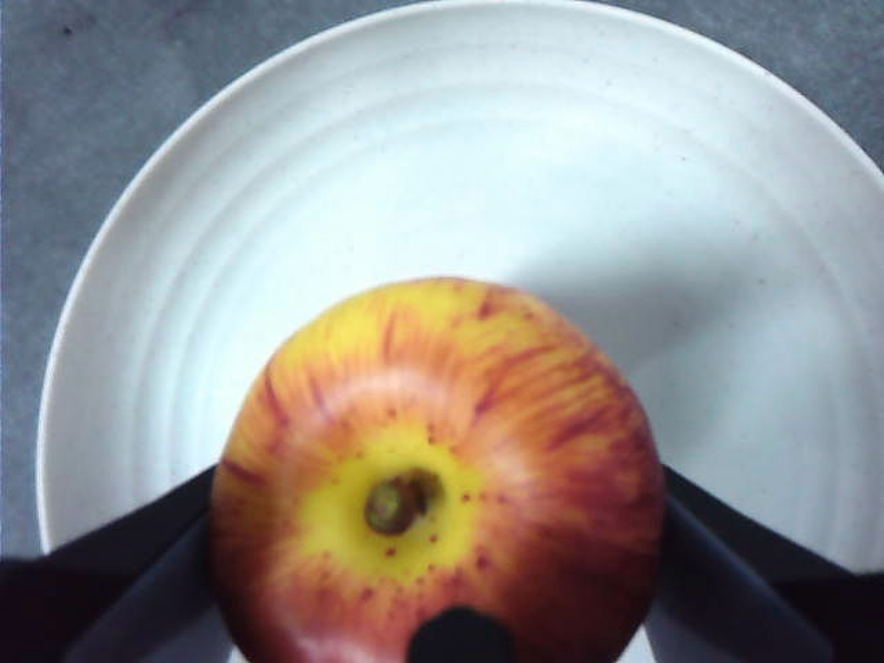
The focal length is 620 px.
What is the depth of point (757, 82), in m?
0.142
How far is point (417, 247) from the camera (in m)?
0.161
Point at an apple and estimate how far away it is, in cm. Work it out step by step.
Location: (437, 449)
Endpoints: (217, 470), (660, 470)
Span in pixels = 660 - 217 = 443 px
True span: about 6.5 cm
Depth = focal length * true span / span in pixels = 620 * 6.5 / 443 = 9.1 cm
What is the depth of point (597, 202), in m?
0.154
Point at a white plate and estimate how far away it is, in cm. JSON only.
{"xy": [584, 155], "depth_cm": 15.5}
